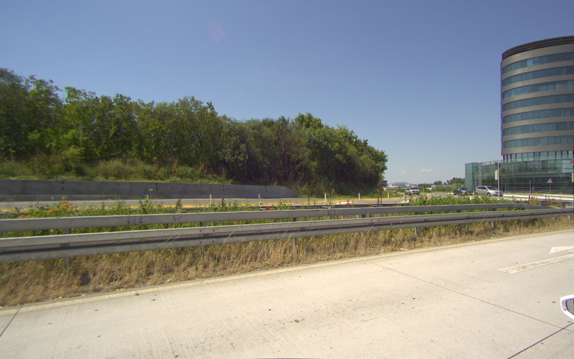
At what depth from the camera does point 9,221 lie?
3.98 meters

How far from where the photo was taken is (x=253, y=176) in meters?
27.6

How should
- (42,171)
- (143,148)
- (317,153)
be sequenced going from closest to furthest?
1. (42,171)
2. (143,148)
3. (317,153)

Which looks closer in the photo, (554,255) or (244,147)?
(554,255)

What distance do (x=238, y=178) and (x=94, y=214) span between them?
2045cm

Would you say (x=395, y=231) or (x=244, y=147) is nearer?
(x=395, y=231)

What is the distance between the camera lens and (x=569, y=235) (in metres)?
8.85

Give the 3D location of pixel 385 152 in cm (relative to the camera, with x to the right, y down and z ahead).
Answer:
(2288, -658, 7003)

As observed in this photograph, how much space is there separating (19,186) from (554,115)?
10695 centimetres

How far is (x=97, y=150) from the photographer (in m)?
19.7

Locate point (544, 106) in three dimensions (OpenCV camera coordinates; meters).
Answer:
(68.79, -19.31, 79.28)

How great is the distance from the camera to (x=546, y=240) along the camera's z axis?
8086 mm

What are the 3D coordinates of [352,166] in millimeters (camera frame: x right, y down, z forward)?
(9650, -2261, 44742)

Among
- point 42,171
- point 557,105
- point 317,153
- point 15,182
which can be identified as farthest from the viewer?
point 557,105

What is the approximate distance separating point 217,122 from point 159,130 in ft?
18.5

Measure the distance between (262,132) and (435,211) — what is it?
20.7 metres

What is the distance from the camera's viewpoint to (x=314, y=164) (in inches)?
1392

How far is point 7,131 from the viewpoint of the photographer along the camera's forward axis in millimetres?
17849

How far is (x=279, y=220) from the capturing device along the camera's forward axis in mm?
6967

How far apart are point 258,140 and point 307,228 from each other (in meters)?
23.6

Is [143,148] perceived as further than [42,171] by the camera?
Yes

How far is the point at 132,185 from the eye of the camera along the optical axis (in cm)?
1898

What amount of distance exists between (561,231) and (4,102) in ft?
92.1
